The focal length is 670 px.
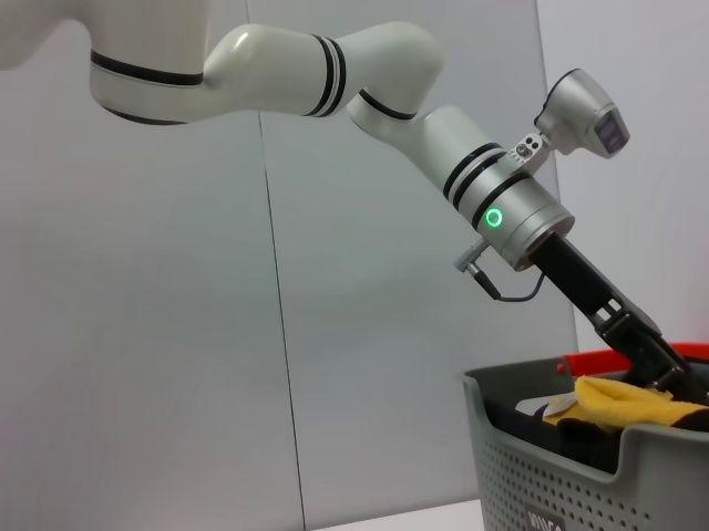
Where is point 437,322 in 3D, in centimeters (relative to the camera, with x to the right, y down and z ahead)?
(9.6, 7.1, 85.9)

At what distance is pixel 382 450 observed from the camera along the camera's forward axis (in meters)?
0.83

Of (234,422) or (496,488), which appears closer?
(496,488)

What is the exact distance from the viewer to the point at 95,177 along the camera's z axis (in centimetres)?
75.4

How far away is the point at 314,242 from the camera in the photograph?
819 mm

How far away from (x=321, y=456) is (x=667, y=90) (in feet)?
1.88

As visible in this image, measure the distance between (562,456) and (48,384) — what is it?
1.807 ft

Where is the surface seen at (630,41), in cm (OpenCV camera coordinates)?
(31.0, -26.1, 78.3)

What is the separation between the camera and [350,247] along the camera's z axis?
83.2 cm

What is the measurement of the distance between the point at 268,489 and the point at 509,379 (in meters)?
0.33

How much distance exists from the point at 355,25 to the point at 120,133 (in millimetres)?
316

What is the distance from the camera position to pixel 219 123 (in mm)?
793

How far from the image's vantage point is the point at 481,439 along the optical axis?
593mm

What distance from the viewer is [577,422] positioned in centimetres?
51.4

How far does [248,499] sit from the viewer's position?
2.590 feet

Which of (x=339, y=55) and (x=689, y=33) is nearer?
(x=339, y=55)

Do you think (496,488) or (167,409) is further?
(167,409)

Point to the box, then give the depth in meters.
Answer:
(564, 465), 0.452 meters
